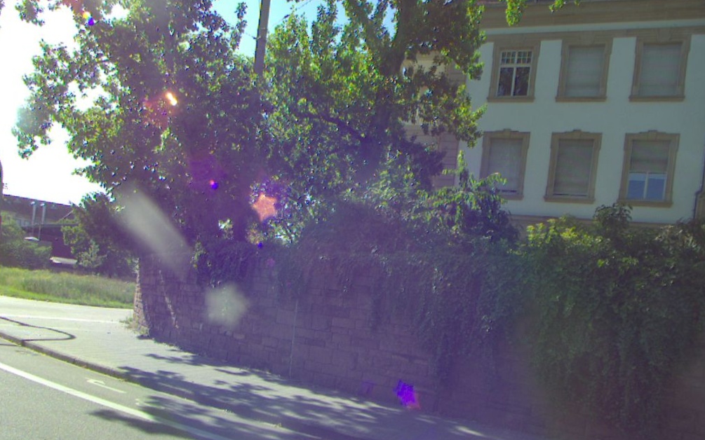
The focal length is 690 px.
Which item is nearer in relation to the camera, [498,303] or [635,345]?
[635,345]

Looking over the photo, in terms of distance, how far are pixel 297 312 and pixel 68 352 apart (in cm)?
493

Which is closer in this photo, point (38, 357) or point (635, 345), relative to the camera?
point (635, 345)

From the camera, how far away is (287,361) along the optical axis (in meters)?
13.6

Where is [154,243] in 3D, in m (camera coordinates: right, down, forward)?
(-6.37, 0.71, 21.94)

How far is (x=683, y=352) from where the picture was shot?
9.16 m

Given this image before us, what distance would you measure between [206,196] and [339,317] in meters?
5.84

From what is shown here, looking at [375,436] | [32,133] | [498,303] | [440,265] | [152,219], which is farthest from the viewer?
[152,219]

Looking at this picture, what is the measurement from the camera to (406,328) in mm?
11779

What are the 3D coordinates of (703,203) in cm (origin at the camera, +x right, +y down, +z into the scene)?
(1405, -55, 2915)

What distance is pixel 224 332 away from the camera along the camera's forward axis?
15513 millimetres

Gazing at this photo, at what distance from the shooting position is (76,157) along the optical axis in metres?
20.8

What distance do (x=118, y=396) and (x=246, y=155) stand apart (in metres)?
8.18

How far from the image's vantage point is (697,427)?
362 inches

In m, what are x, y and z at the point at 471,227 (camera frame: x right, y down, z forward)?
(2.52, 0.18, 15.16)

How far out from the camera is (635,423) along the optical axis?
930 centimetres

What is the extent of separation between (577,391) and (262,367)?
6.71 m

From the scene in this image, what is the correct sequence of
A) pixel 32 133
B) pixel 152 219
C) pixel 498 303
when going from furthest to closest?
pixel 152 219 > pixel 32 133 > pixel 498 303

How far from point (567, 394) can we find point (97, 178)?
15266 millimetres

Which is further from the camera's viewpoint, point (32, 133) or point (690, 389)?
point (32, 133)

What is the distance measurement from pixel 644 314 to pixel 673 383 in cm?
94

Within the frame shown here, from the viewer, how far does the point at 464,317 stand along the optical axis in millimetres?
10963

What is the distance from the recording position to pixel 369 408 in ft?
36.2
